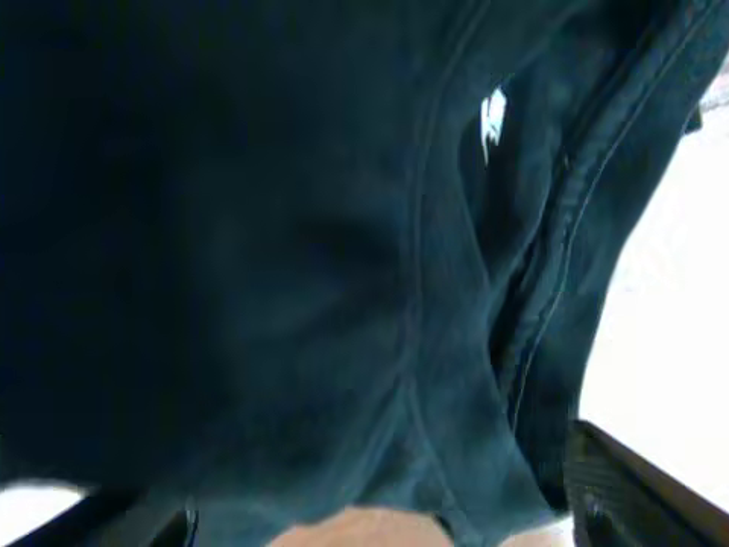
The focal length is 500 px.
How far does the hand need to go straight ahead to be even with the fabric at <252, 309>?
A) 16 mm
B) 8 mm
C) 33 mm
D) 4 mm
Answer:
C
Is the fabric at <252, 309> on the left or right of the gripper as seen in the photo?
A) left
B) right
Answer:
A
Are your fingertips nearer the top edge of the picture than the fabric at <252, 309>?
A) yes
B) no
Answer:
B
